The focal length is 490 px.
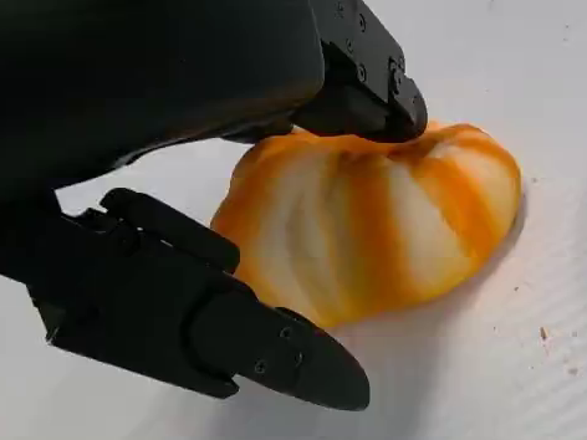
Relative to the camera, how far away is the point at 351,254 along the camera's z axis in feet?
0.493

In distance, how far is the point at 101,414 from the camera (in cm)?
19.8

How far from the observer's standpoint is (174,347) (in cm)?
9.1

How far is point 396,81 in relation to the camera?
134mm

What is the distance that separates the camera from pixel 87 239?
0.083 metres

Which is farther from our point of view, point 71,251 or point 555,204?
point 555,204

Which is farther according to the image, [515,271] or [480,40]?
[480,40]

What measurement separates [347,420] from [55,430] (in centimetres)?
12.6

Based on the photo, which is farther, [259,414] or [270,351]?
[259,414]

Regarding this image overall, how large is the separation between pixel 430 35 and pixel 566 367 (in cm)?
22.3

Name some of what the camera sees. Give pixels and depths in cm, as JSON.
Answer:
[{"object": "bread roll", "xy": [381, 219], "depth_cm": 14.8}]

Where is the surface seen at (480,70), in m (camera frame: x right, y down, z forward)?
(0.097, -0.078, 0.245)

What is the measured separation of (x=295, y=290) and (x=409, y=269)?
0.118 feet

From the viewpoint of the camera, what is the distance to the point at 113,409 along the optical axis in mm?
198

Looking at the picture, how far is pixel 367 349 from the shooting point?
165 millimetres

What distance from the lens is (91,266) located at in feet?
0.273

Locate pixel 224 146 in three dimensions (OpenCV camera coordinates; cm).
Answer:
(-4.2, -4.6, 30.8)

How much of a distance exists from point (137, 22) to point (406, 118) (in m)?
0.094
